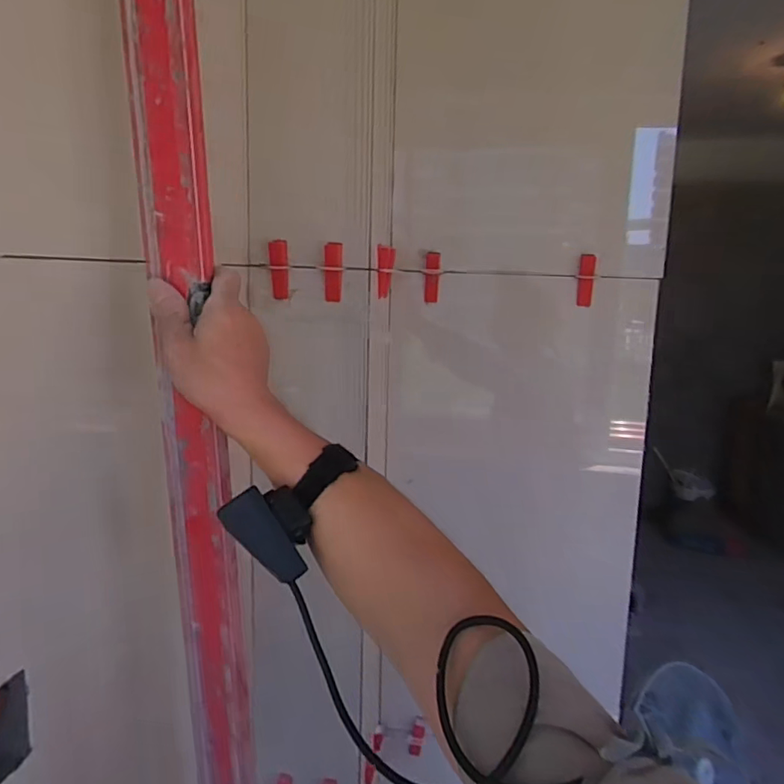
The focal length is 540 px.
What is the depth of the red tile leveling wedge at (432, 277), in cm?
82.3
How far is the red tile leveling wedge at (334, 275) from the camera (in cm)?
70.6
